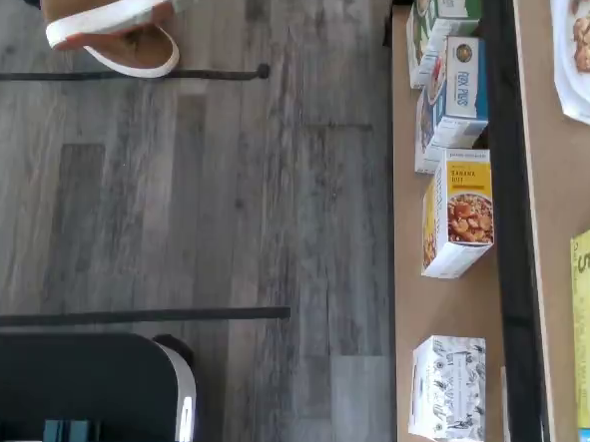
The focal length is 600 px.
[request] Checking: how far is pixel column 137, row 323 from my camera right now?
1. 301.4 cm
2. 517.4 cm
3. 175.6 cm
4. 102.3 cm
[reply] 4. 102.3 cm
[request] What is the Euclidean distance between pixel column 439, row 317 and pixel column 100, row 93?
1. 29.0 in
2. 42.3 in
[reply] 1. 29.0 in
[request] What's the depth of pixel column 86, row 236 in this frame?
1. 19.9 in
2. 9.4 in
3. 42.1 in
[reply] 3. 42.1 in
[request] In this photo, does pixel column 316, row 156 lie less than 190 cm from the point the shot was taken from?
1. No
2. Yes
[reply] 2. Yes
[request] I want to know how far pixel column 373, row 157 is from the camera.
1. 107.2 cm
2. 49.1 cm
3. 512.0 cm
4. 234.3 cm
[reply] 1. 107.2 cm
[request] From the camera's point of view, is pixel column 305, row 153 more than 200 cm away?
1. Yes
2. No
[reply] 2. No
